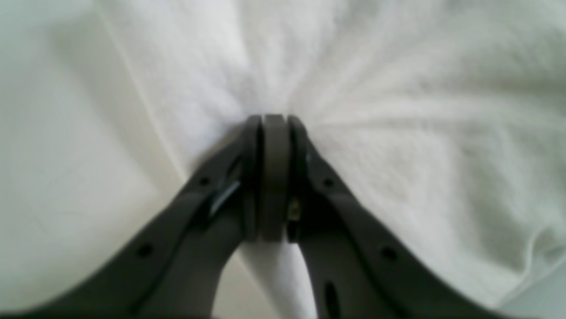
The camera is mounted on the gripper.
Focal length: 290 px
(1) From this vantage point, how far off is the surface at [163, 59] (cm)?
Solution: It's roughly 12.2 cm from the lens.
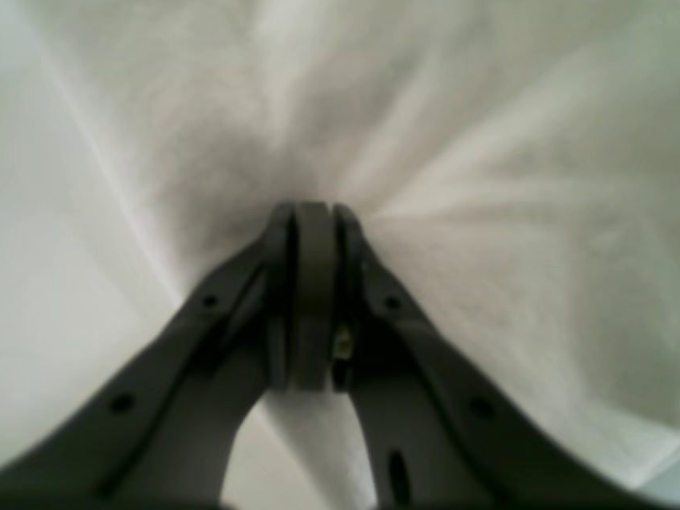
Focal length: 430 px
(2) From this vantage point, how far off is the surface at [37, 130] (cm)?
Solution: It's roughly 12.0 cm from the lens.
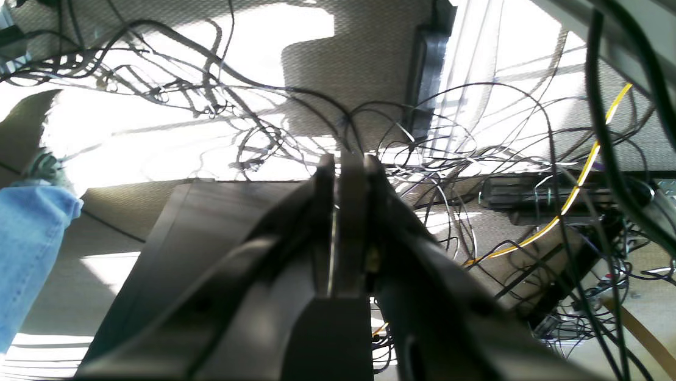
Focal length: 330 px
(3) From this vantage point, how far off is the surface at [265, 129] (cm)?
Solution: It's roughly 71.3 cm from the lens.
